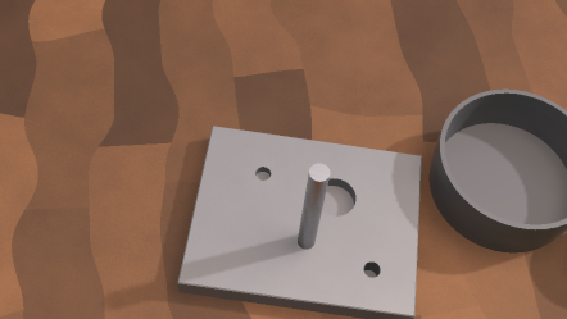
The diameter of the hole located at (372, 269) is 7 mm.
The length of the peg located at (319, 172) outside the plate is 58 mm.
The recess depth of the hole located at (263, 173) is 4 mm.
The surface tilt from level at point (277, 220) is 0°.
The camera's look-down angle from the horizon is 59°.
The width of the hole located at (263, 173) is 7 mm.
